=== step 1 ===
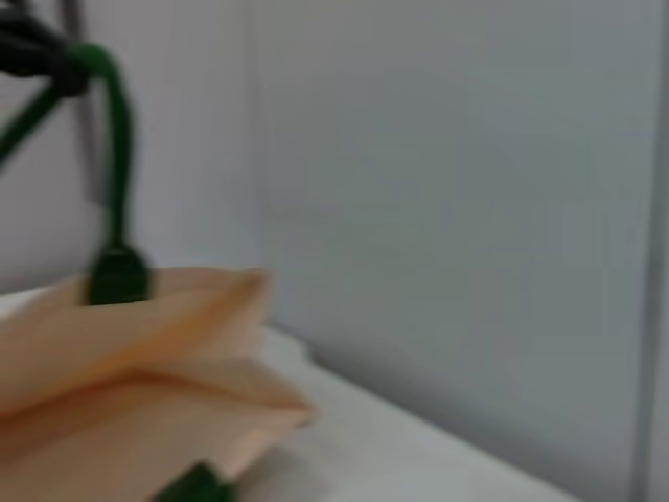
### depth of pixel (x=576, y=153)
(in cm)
37.3 centimeters

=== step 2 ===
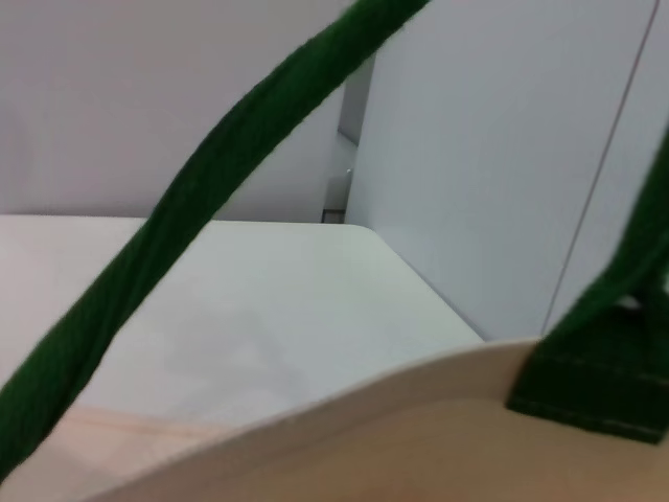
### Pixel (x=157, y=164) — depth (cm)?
78.0 centimeters

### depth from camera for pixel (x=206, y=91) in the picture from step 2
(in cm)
76.8 centimeters

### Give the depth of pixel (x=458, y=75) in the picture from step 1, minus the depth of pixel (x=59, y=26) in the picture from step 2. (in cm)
-24.2 centimeters

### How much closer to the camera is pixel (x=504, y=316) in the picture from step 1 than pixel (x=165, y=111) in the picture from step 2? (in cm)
30.8 centimeters

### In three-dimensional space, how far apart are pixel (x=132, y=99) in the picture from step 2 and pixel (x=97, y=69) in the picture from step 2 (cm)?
4.8 centimeters

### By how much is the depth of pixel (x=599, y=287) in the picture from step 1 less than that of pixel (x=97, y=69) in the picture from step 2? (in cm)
32.3 centimeters

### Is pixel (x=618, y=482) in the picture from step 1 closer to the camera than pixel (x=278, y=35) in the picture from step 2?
Yes

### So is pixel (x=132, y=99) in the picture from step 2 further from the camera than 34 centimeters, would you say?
Yes

